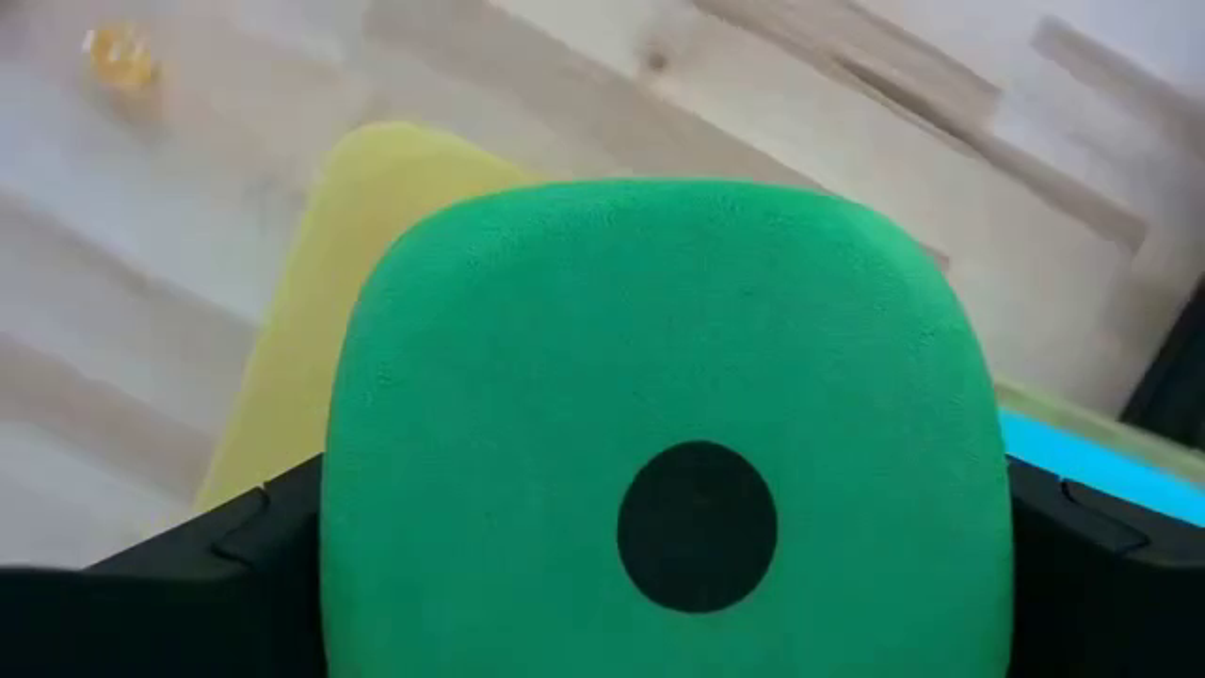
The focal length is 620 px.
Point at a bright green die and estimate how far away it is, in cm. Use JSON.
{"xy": [658, 434], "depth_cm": 6.3}
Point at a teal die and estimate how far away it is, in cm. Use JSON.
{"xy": [509, 415], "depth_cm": 6.2}
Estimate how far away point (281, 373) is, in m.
0.15
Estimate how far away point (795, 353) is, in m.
0.06
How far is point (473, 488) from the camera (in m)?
0.06
